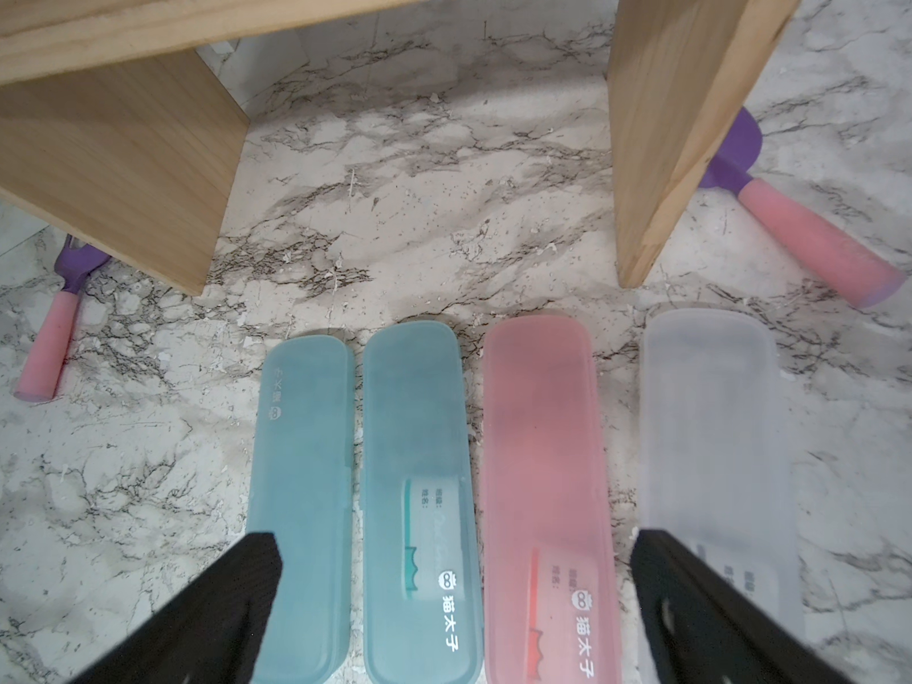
how far left right up down to get on the pink case at pixel <549, 587>
A rough figure will do. Don't use digits.

right by six centimetres and down by thirteen centimetres

side-to-side offset of the teal pencil case at pixel <302, 464> from fingertips
A rough figure will do. Don't use digits.

left by eleven centimetres

In gripper-forward terms, how far away is the pink case at pixel <549, 587> from the tips? A rough figure will do. Don't use digits.

eight centimetres

Find the depth of the teal pencil case at pixel <302, 464>. A rough figure will do. Don't use digits.

twenty-eight centimetres

